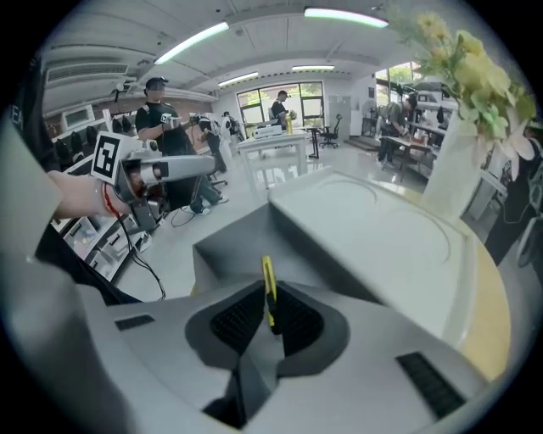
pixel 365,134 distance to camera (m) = 4.35
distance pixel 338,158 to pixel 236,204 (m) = 2.89
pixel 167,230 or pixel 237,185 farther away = pixel 237,185
